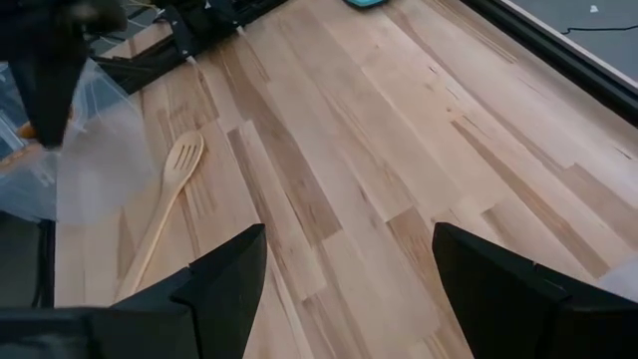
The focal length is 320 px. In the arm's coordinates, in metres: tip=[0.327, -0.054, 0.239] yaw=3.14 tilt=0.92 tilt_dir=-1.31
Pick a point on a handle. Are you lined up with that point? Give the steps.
Handle: at (130, 284)
Going straight down, the gripper lands at: (419, 317)
Gap right in the picture ≈ -0.358 m
Gap up in the picture ≈ 0.049 m
Picture right, in the arm's axes = (cos(yaw), sin(yaw)) = (cos(3.14), sin(3.14)) = (-1.000, 0.002)
Picture up, in the arm's axes = (-sin(yaw), cos(yaw)) = (-0.002, -1.000)
Move = gap right × picture right + gap up × picture up = -0.358 × (-1.000, 0.002) + 0.049 × (-0.002, -1.000) = (0.358, -0.050) m
New position = tip + move = (0.327, -0.054) + (0.358, -0.050) = (0.685, -0.104) m
Length of the move = √(0.358² + (-0.050)²) = 0.361 m
Lined up (within 0.02 m)? 0.361 ≥ 0.02, so no
